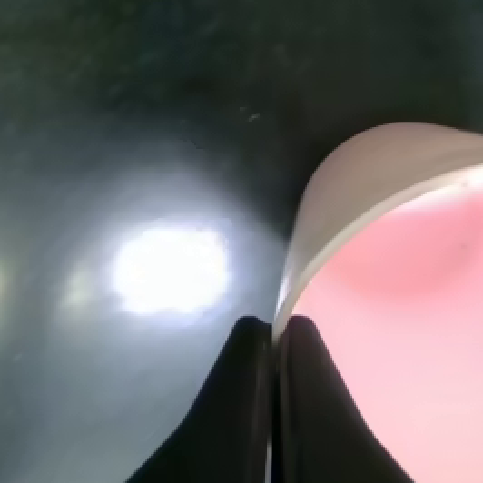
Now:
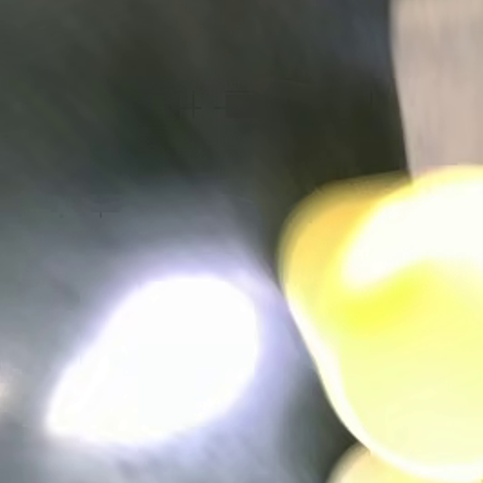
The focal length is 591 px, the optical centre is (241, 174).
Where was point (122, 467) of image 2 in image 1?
out of view
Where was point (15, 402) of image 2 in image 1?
out of view
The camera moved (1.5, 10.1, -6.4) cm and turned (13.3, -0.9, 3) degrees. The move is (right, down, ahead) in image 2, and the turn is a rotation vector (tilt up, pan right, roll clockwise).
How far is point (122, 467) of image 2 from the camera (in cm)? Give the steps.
In image 1: out of view, so can't triangulate
Depth by eye ≈ 22.1 cm
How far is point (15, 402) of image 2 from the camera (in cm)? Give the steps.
In image 1: out of view, so can't triangulate
Depth by eye ≈ 21.4 cm
